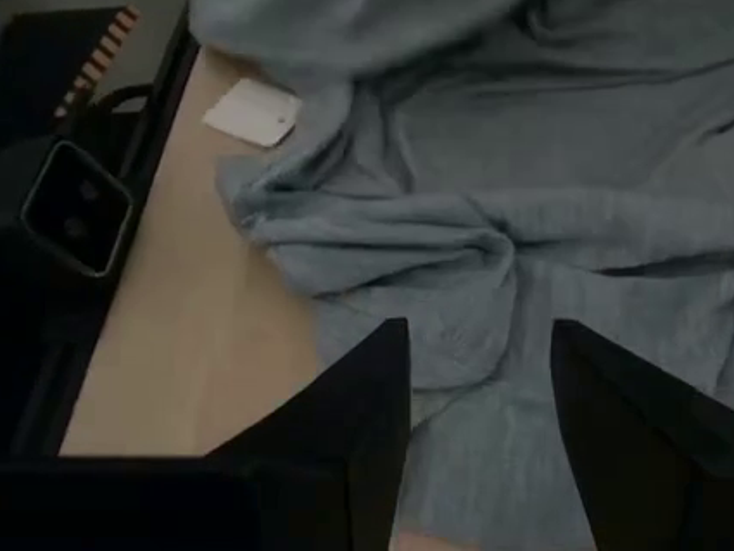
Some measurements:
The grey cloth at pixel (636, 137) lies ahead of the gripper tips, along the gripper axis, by 14.1 centimeters.
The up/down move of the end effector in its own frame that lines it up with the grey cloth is 1.4 centimeters up.
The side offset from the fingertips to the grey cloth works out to 7.7 centimeters to the right.
